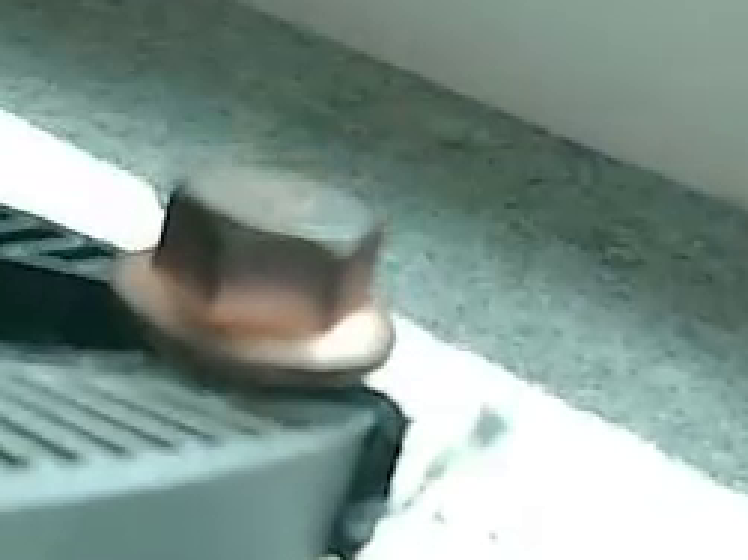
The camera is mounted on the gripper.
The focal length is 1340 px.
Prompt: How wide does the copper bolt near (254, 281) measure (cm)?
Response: 2cm

